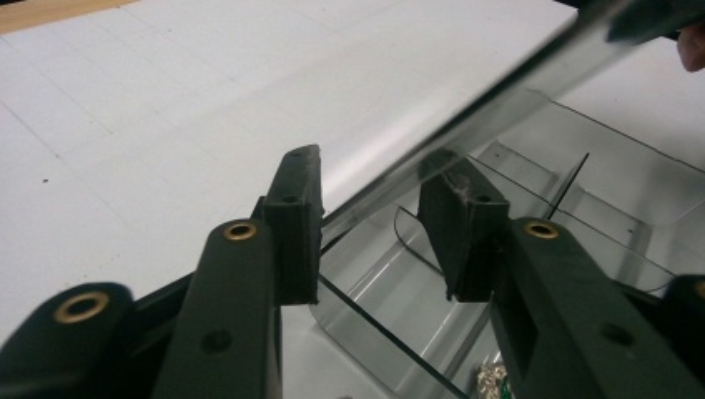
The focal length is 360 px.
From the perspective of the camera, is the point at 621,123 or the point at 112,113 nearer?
the point at 112,113

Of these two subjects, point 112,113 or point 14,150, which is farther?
point 112,113

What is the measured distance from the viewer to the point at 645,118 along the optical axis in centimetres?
30.0

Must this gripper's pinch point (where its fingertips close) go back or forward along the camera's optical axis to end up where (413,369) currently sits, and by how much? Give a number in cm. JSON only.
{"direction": "forward", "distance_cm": 4.2}

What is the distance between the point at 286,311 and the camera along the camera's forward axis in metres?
0.161

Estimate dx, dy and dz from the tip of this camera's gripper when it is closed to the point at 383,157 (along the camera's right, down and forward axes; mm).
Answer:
(15, -23, 125)

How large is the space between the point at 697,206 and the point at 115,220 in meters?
0.351

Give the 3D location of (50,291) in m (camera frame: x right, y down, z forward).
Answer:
(-0.131, 0.040, 0.155)

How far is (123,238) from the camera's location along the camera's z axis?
17.6cm

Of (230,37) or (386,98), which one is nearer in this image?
(386,98)

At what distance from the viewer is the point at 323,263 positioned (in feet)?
0.585

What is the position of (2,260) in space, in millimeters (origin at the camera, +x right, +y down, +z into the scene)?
(-158, 27, 162)

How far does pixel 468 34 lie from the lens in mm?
366

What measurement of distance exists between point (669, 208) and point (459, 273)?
23.4cm

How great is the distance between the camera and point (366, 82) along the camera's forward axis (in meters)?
0.288

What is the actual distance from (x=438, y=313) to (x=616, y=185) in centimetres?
16.7

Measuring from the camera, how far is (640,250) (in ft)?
0.673

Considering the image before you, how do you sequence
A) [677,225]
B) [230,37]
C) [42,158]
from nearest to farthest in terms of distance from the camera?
[42,158]
[677,225]
[230,37]

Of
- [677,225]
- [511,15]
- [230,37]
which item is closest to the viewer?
[677,225]

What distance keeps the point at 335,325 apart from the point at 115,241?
11.4 centimetres

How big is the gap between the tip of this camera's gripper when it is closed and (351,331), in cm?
8.0

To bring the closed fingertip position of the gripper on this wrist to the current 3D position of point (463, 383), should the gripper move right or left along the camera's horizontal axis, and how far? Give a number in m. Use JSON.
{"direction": "right", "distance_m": 0.041}

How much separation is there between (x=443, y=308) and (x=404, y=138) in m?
0.121

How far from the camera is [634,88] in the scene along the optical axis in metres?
0.332

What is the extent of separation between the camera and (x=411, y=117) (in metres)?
0.264

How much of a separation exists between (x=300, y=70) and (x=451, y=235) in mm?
239

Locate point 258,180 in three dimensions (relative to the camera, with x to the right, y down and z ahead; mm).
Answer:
(-54, -11, 209)
